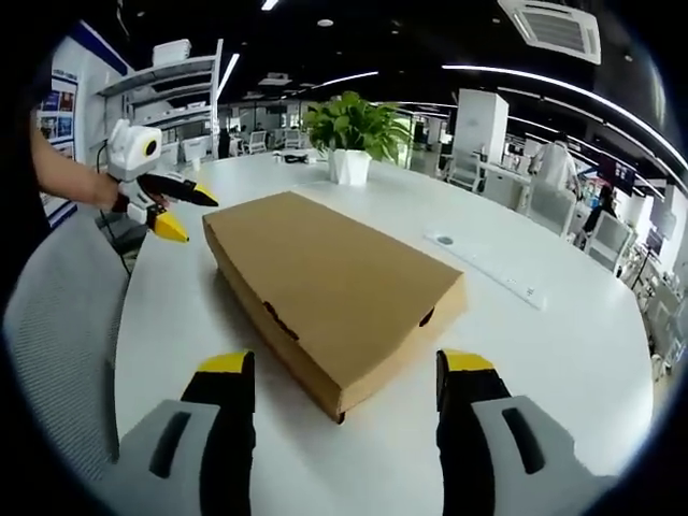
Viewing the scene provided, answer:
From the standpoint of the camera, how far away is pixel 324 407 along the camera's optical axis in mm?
163

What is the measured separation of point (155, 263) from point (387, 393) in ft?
1.425

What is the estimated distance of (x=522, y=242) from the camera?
48.4cm

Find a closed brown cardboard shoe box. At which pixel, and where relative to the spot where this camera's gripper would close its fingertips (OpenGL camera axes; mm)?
[323,282], offset (-28, 35, -43)

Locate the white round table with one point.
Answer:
[538, 355]

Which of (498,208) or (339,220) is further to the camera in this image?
(498,208)

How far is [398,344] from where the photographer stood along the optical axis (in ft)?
0.415

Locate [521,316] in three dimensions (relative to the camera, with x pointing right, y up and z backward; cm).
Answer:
(26.8, -9.4, -25.8)

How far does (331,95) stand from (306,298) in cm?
759.0

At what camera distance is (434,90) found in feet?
14.976

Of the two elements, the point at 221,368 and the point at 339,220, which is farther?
the point at 339,220

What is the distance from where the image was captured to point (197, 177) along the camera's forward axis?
91.2cm

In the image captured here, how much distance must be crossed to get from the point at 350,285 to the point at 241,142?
6112mm

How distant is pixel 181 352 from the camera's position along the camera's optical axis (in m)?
0.188

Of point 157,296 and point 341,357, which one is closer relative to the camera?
point 341,357

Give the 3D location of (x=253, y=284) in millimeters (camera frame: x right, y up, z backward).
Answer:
(-72, -23, -166)

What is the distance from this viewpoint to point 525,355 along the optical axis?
200 mm

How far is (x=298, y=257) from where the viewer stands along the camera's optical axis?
7.76 inches

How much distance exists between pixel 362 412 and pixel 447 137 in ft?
21.336

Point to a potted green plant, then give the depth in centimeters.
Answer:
[346,134], 64.8 centimeters
